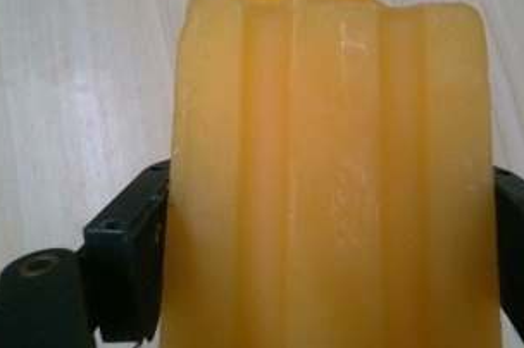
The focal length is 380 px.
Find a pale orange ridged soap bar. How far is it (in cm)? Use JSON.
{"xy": [326, 118], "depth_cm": 7.4}
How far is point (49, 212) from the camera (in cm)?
17.9
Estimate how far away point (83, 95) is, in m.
0.191
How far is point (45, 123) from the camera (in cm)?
18.6
